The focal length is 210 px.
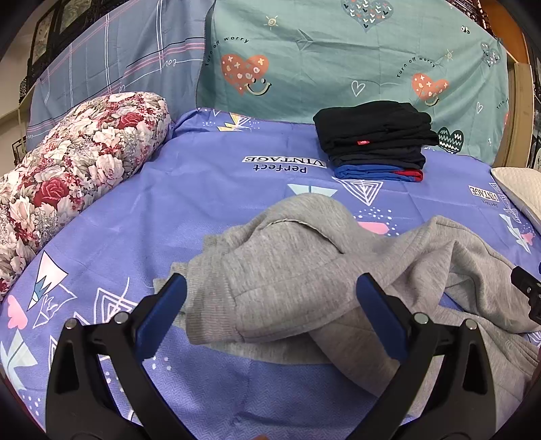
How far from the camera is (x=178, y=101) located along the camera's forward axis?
1.702 ft

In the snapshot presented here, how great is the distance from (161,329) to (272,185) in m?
0.300

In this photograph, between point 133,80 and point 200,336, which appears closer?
point 200,336

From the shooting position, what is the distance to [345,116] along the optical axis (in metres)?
0.365

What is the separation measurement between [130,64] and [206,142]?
0.470m

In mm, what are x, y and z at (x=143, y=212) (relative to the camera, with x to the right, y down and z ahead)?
(-209, -5, 298)

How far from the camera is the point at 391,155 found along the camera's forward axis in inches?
13.47

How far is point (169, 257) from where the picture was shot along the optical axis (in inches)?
9.03

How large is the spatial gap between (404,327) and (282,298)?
68 millimetres

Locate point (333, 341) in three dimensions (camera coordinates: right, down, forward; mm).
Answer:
(43, 85, 118)

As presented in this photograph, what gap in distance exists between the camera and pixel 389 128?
31.4 cm

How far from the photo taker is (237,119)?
22.16 inches

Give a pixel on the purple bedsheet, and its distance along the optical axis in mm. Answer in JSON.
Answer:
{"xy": [203, 189], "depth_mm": 346}

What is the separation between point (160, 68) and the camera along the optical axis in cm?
48.9

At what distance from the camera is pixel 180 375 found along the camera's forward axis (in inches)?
4.77

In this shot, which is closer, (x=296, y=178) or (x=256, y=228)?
(x=256, y=228)

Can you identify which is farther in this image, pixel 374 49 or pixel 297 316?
pixel 374 49

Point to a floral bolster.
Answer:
[67, 169]

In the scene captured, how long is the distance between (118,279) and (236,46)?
61.8cm
